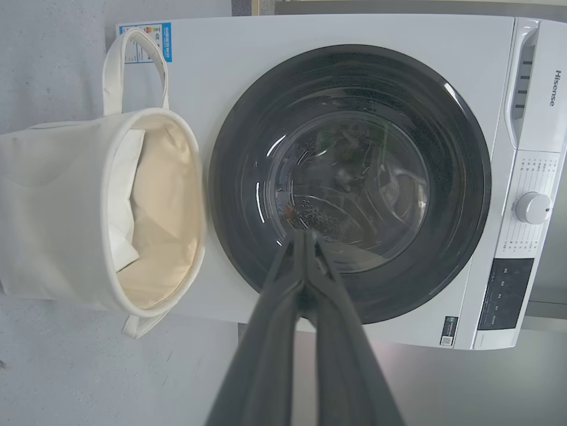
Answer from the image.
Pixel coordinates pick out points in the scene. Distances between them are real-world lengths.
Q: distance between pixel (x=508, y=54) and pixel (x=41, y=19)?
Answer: 0.692 m.
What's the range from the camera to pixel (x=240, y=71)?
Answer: 0.492 m.
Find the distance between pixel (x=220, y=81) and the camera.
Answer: 0.500 m.
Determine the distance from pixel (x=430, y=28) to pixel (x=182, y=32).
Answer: 0.402 m.
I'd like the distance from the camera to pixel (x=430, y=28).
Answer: 0.409 m.
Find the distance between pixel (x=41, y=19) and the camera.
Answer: 0.426 m.
